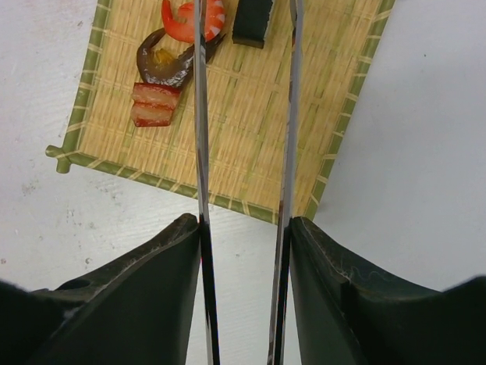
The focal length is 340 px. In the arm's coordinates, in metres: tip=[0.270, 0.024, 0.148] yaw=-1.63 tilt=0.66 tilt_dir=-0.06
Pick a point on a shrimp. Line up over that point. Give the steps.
Shrimp: pixel (187, 16)
Where the gripper would land: (245, 163)
Gap right in the image ≈ -0.042 m
Gap up in the image ≈ 0.111 m
Image right, in the arm's axes = (cos(yaw), sin(yaw)) = (cos(-1.63), sin(-1.63)) = (-0.059, -0.998)
Image up, in the arm's axes = (-sin(yaw), cos(yaw)) = (0.998, -0.059)
Move = gap right * image right + gap up * image up = -0.042 * (-0.059, -0.998) + 0.111 * (0.998, -0.059) = (0.113, 0.035) m
Goal = tip + move = (0.270, 0.024) + (0.113, 0.035) = (0.383, 0.059) m
Distance to move = sqrt(0.113^2 + 0.035^2) = 0.118 m
Already lined up (within 0.02 m)? 0.118 >= 0.02, so no
